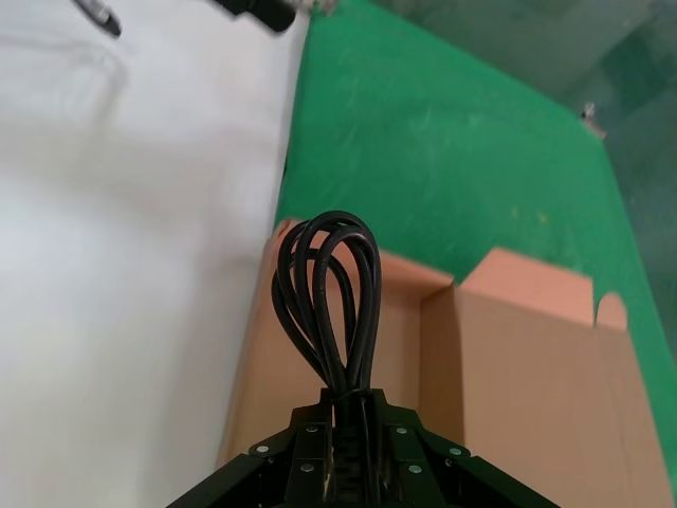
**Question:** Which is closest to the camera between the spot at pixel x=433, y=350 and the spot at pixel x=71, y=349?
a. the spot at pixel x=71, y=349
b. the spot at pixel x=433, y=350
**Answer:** a

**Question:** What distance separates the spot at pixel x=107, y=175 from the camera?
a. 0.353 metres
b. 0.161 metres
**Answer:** a

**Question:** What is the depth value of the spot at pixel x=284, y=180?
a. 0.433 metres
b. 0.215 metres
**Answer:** a

